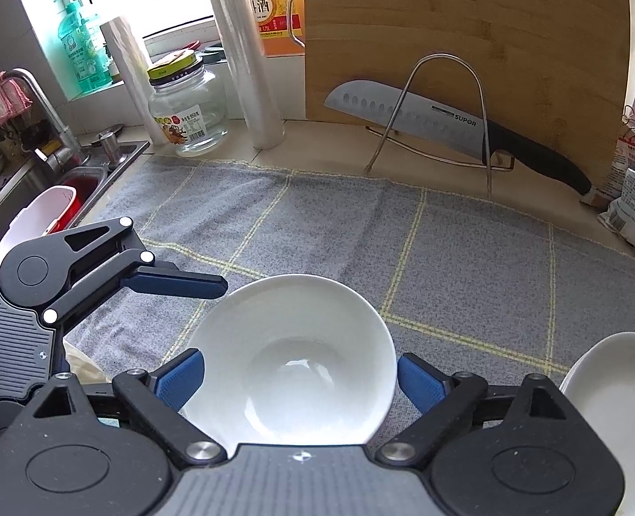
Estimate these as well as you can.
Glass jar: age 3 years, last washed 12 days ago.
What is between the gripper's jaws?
A white bowl
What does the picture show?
A robot gripper's jaws are around a white bowl on a grey checked cloth on a kitchen counter, with a knife, a glass jar and a sink behind.
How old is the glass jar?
3 years
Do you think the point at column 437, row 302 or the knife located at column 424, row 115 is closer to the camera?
The point at column 437, row 302.
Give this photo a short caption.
Gripper at a kitchen counter
